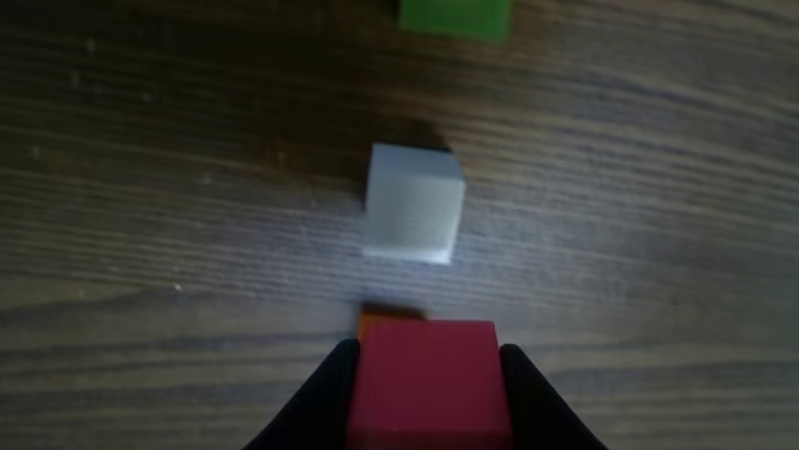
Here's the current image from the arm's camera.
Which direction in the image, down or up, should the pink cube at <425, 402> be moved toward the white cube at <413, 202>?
up
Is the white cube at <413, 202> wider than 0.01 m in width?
yes
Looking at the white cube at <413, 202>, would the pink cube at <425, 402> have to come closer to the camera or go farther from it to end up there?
farther
